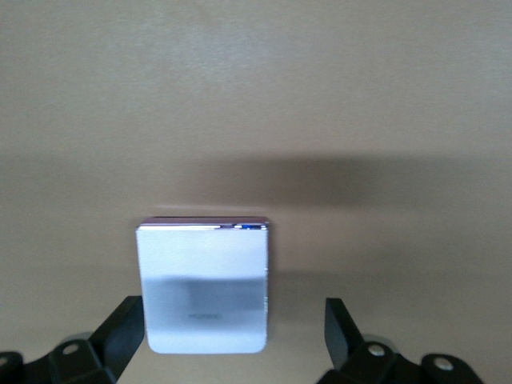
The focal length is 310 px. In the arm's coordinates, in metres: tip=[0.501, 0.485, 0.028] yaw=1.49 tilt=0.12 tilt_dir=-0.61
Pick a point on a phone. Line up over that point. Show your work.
Phone: at (204, 283)
Where the gripper would land: (240, 291)
Offset right in the picture ≈ -0.020 m
Offset up in the picture ≈ 0.005 m
Picture right, in the arm's axes = (cos(yaw), sin(yaw)) = (cos(1.49), sin(1.49)) = (0.081, 0.997)
Picture up, in the arm's axes = (-sin(yaw), cos(yaw)) = (-0.997, 0.081)
Move = offset right × picture right + offset up × picture up = -0.020 × (0.081, 0.997) + 0.005 × (-0.997, 0.081) = (-0.007, -0.020) m
Target = tip + move = (0.501, 0.485) + (-0.007, -0.020) = (0.494, 0.465) m
Distance to move = √((-0.007)² + (-0.020)²) = 0.021 m
Lined up to begin with (within 0.02 m)? 0.021 ≥ 0.02, so no
